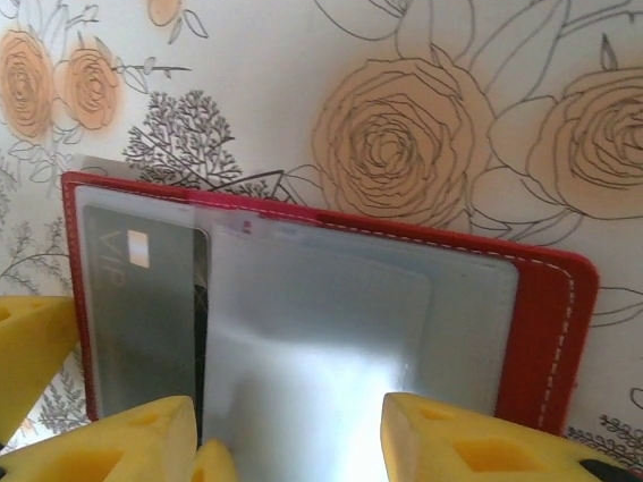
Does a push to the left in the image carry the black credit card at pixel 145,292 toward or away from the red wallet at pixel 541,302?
away from
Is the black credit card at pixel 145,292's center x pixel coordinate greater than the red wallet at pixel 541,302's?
no
